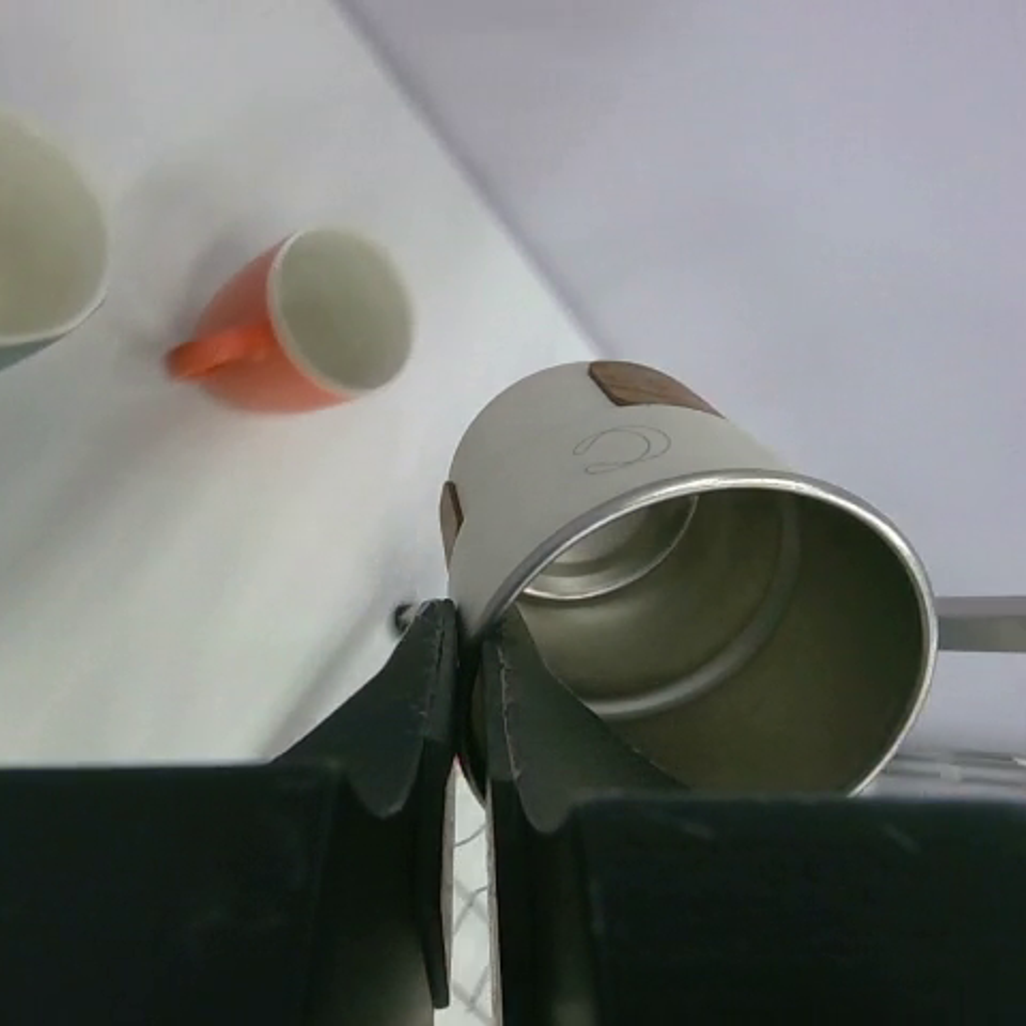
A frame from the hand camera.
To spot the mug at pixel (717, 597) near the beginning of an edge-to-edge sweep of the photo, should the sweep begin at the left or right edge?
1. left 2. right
2. right
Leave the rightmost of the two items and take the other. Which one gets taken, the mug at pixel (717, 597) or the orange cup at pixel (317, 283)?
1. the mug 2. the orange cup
2. the orange cup
